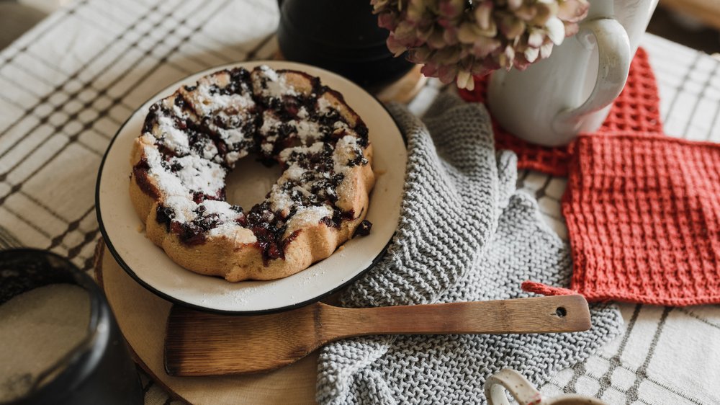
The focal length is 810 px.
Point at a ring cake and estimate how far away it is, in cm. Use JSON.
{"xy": [263, 132], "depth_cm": 63.3}
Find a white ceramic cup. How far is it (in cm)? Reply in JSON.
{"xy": [527, 391], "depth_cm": 49.9}
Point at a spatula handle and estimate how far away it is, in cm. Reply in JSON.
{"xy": [462, 317], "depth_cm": 57.7}
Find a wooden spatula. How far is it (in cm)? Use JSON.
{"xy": [335, 324], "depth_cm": 57.6}
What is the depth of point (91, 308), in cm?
47.8
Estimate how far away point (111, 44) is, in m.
0.774
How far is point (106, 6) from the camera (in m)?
0.806
